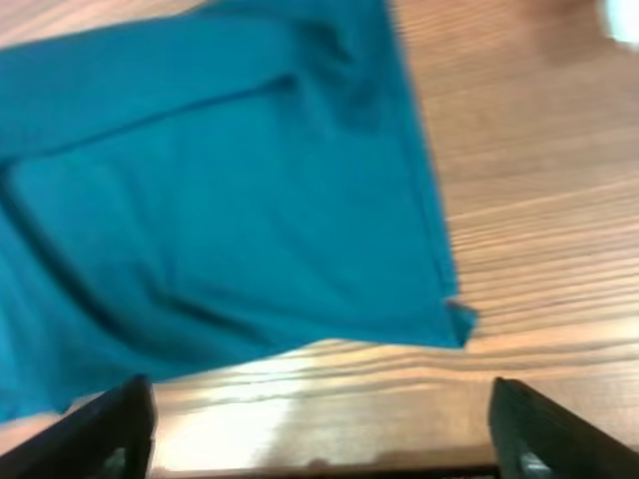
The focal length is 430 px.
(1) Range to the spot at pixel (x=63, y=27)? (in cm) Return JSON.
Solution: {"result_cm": 40.3}
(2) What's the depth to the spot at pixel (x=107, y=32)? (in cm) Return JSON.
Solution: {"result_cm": 39.0}
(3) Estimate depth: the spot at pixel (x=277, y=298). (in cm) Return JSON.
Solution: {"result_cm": 40.1}
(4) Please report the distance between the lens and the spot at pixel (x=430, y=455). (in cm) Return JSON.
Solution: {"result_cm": 39.6}
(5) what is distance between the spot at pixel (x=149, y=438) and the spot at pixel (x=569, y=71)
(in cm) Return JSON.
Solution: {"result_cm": 34.1}
